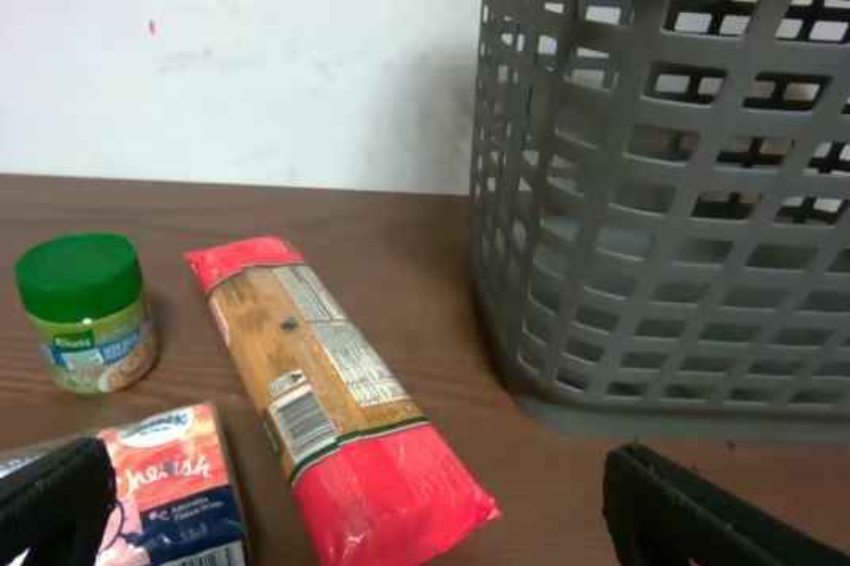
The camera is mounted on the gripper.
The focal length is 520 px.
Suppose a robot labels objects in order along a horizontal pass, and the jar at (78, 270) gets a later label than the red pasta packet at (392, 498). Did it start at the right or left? Right.
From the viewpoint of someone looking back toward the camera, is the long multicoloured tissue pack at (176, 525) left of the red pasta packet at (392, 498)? No.
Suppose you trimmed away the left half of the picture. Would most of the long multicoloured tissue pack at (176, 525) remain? No.
